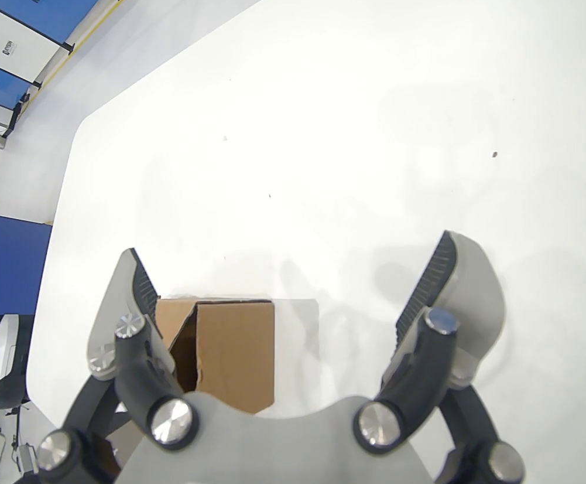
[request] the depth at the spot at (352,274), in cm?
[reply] It's about 21.4 cm away.
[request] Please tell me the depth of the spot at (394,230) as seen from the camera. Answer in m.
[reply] That's 0.205 m.
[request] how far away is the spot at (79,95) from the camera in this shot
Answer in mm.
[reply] I'd say 2861 mm.
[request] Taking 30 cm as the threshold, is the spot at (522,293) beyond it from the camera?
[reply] no
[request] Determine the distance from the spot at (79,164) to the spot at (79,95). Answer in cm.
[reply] Around 335.3 cm, point to point.
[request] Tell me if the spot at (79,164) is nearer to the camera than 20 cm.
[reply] no
